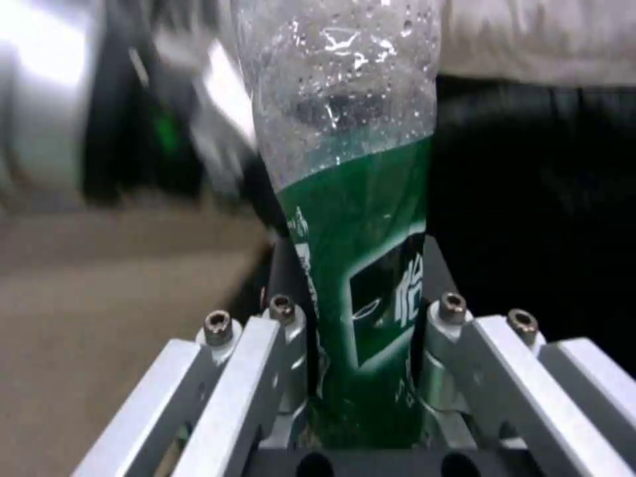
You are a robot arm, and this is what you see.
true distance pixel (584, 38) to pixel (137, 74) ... 76.7cm
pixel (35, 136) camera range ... 14.1cm
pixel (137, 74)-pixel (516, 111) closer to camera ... Pixel (137, 74)
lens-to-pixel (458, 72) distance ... 61.4cm
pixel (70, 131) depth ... 14.2cm
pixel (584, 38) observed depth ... 59.8cm
